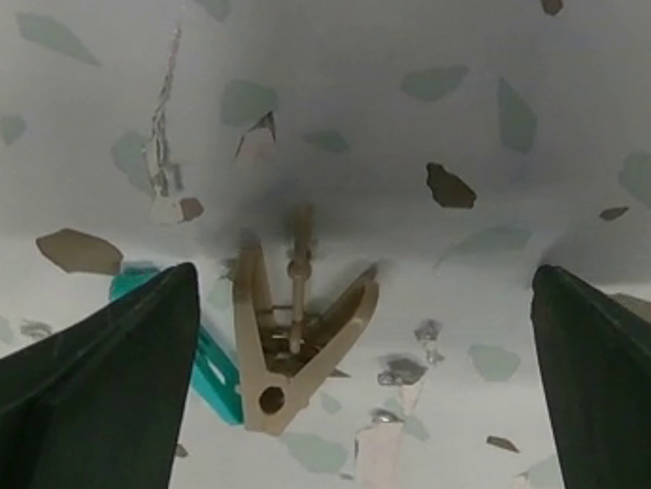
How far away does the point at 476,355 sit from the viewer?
17.1 cm

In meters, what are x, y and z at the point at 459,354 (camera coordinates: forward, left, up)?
(0.172, -0.031, -0.025)

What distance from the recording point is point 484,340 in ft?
0.55

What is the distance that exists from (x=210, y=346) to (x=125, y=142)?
58 mm

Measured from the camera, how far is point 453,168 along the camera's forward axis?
135 millimetres

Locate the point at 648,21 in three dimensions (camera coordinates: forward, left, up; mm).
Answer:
(109, -50, 34)

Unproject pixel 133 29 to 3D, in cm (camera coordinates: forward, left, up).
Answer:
(12.5, 3.2, 3.6)

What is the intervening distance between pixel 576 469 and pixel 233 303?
7.8 centimetres

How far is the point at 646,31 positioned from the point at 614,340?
0.05 m

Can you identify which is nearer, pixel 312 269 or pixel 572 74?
pixel 572 74

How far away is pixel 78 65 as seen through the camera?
132 mm

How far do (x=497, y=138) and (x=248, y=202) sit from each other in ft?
0.17

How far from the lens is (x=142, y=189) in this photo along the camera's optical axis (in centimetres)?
15.0

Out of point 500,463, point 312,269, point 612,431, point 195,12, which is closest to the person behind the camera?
point 612,431

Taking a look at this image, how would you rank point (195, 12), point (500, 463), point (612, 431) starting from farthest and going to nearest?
point (500, 463) > point (195, 12) > point (612, 431)

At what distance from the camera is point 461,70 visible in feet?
0.40

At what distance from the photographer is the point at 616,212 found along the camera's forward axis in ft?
0.45

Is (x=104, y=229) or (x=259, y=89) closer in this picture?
(x=259, y=89)

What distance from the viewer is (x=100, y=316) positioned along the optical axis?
11.7 cm

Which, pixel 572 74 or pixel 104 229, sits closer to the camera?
pixel 572 74

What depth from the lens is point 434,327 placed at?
0.17m

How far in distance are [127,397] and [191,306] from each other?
3.9 centimetres

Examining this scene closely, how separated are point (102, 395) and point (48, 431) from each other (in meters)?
0.02
